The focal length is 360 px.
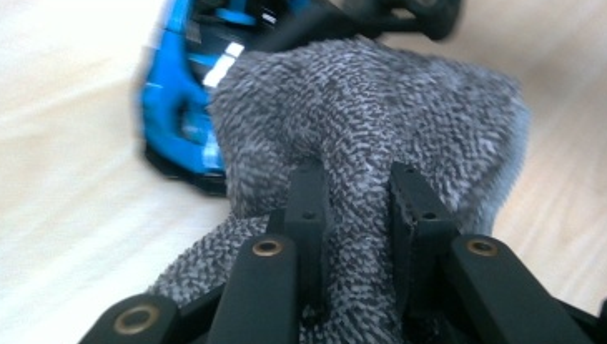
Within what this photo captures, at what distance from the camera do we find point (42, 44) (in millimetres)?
167

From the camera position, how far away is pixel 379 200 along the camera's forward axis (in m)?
0.083

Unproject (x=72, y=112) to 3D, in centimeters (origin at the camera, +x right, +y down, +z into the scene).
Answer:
(-9.8, -2.5, 15.6)

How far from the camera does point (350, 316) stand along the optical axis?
0.074 meters

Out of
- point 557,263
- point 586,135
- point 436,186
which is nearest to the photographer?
point 436,186

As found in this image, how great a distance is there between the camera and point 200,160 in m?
0.137

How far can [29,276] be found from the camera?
0.129 m

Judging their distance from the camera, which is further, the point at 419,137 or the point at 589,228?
the point at 589,228

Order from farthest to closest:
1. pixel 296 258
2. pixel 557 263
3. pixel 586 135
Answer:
pixel 586 135, pixel 557 263, pixel 296 258

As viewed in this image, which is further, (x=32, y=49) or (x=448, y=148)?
(x=32, y=49)

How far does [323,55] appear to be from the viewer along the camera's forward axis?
101 mm

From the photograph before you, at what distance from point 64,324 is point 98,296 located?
0.50 inches

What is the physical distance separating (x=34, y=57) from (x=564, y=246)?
0.259 meters

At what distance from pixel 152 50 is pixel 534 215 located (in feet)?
0.619

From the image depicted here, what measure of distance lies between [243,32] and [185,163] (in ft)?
0.191

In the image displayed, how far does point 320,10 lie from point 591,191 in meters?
0.174

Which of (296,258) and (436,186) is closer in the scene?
(296,258)

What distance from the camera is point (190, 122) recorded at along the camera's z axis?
13.9 cm

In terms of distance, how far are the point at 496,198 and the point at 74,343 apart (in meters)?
0.140

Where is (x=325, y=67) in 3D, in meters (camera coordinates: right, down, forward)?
(0.006, -0.028, 0.097)

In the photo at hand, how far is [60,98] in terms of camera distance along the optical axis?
15.7 centimetres

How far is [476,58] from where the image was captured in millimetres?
209

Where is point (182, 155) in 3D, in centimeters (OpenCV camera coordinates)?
(-4.5, -0.6, 13.7)
